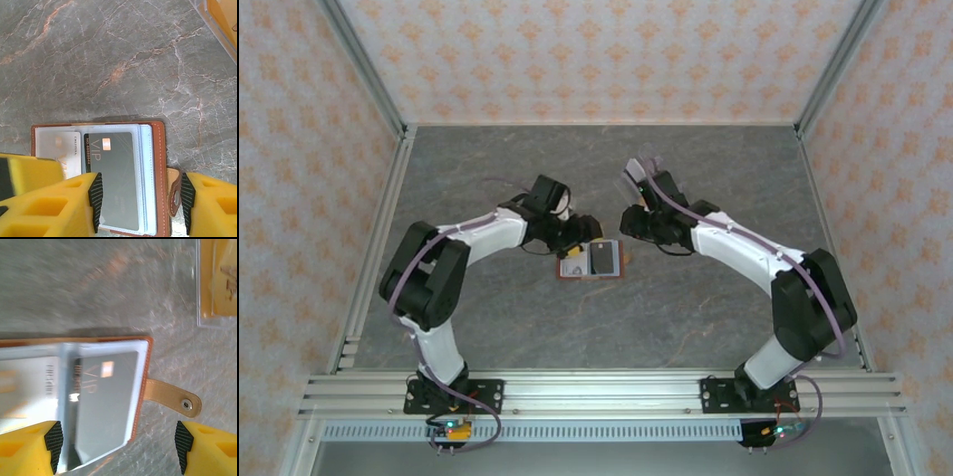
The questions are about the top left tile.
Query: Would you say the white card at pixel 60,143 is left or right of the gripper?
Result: Left.
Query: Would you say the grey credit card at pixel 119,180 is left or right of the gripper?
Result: Left.
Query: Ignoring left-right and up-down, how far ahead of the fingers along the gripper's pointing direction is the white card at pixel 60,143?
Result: 11.8 centimetres.
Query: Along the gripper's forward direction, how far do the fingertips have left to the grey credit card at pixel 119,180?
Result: 8.0 centimetres.
